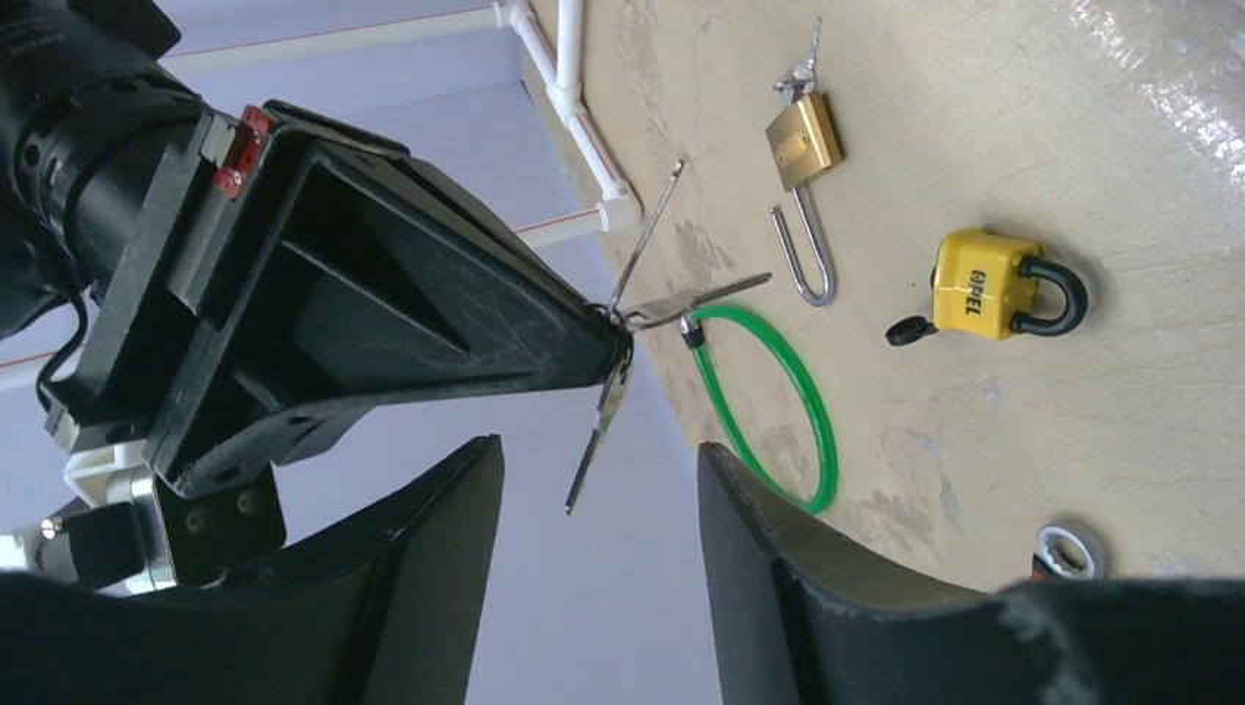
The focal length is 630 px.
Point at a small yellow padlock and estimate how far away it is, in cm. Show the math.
Location: (991, 268)
Edges: (982, 229), (989, 337)
Span in the image = sqrt((989 - 982)**2 + (337 - 229)**2) = 108 px
Actual span ~ 5.0 cm
Distance from the camera = focal length * actual span / span in the image = 630 * 5.0 / 108 = 29.2 cm
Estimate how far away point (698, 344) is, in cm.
66.6
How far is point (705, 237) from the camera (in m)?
0.587
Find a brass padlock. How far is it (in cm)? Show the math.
Location: (802, 140)
Edges: (791, 104), (815, 174)
Span in the image = sqrt((815 - 791)**2 + (174 - 104)**2) = 74 px
Actual span ~ 4.5 cm
Distance from the camera = focal length * actual span / span in the image = 630 * 4.5 / 74 = 38.3 cm
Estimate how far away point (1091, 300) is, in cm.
26.7
